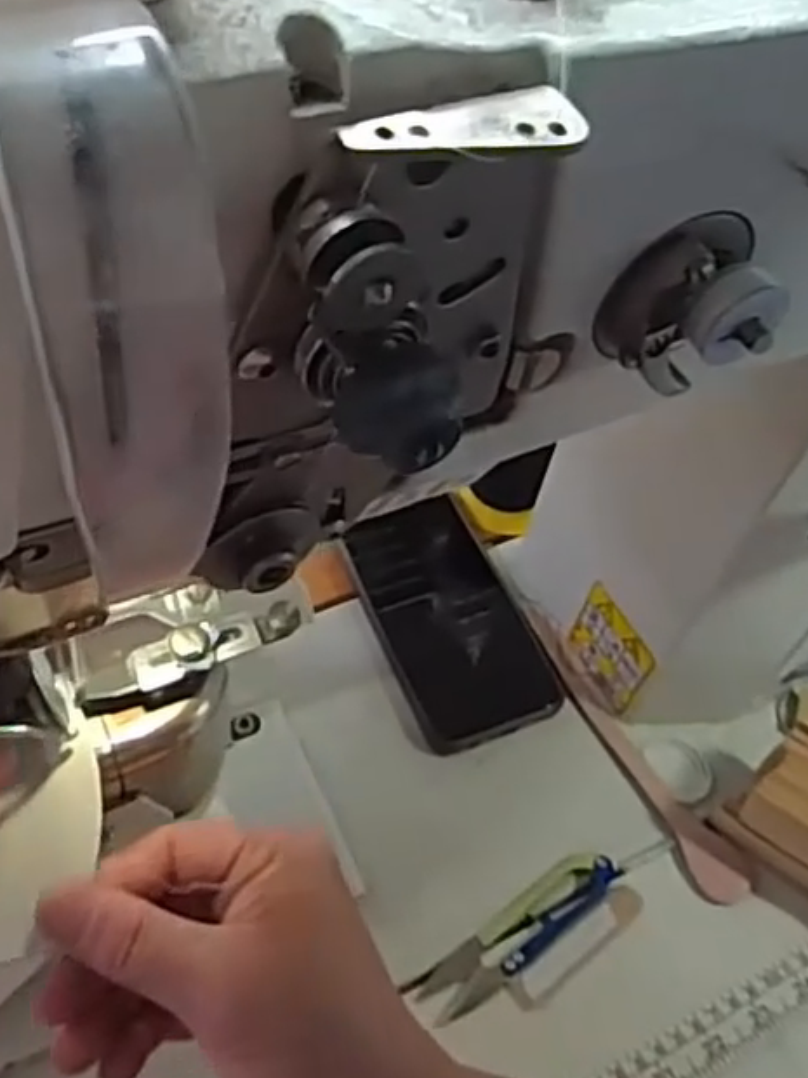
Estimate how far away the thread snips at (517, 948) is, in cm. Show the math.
Opposite edges: (436, 1018), (623, 866)
Actual span ≈ 10.6 cm
Span in the image = √((623 − 436)² + (1018 − 866)²) = 241 px
Focal length ≈ 1070 px
Depth = focal length × actual span / span in the image = 1070 × 10.6 / 241 = 47.1 cm
